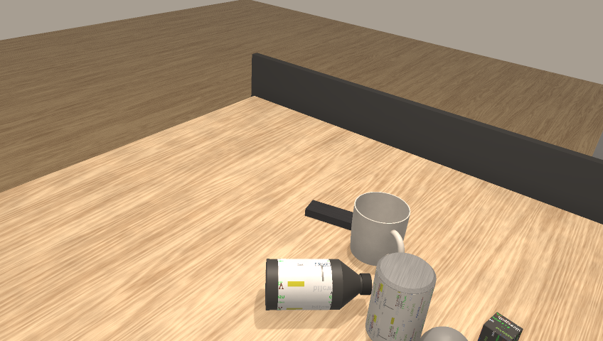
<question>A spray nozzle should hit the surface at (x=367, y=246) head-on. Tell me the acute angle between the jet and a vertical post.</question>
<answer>87 deg</answer>
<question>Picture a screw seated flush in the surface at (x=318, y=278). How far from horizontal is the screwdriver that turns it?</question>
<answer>55 deg</answer>
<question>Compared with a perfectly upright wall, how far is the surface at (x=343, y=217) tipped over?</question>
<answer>88 deg</answer>
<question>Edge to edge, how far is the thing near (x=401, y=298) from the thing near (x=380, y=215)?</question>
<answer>2.3 inches</answer>
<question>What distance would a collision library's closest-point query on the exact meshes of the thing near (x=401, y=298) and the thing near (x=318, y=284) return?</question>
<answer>0.4 inches</answer>
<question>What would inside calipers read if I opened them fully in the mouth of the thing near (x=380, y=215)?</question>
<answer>3.3 inches</answer>
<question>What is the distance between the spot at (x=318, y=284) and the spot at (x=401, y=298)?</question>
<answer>4.6 inches</answer>
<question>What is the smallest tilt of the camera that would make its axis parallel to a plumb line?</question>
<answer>60 deg</answer>
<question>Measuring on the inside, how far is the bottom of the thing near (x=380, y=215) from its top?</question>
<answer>3.3 inches</answer>
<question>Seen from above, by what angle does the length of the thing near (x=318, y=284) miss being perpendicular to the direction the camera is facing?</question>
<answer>4 deg</answer>
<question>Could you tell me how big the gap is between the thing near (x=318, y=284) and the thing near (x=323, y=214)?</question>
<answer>5.6 inches</answer>
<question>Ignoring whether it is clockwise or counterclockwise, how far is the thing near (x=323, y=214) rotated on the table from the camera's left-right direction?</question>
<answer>25 deg</answer>
